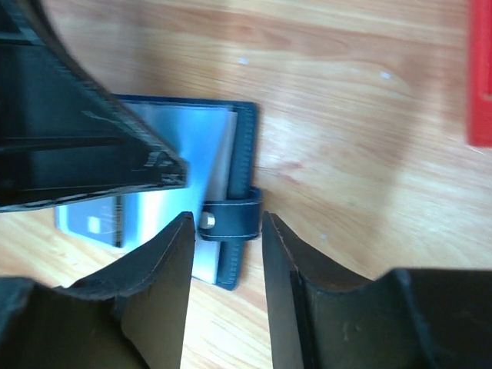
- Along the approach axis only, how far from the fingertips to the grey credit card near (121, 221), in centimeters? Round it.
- Roughly 3 centimeters ahead of the tips.
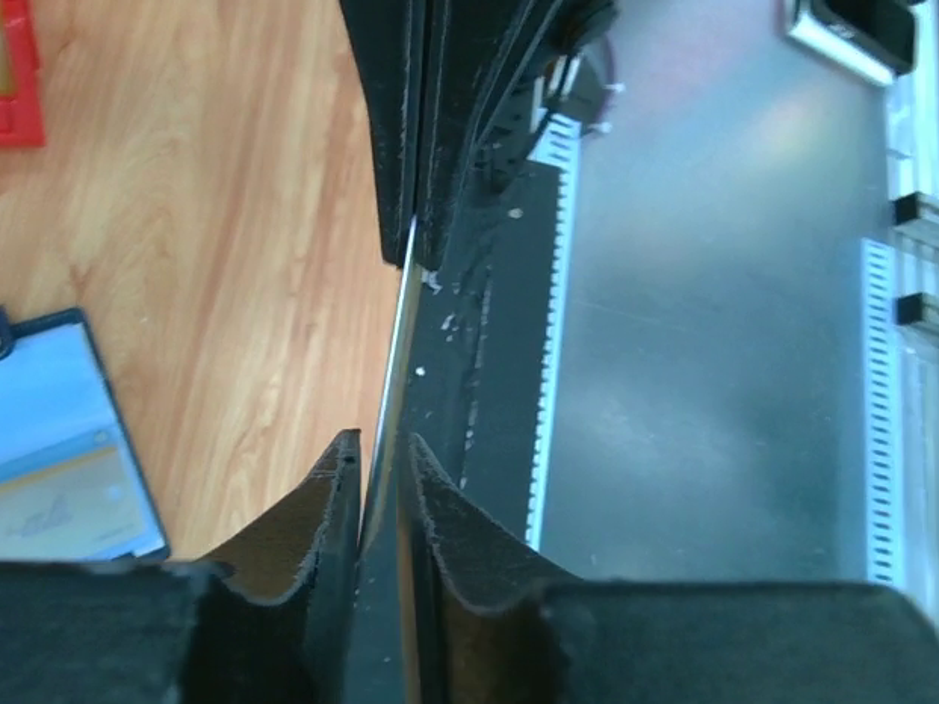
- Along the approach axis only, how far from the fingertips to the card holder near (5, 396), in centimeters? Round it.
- Roughly 13 centimeters ahead of the tips.
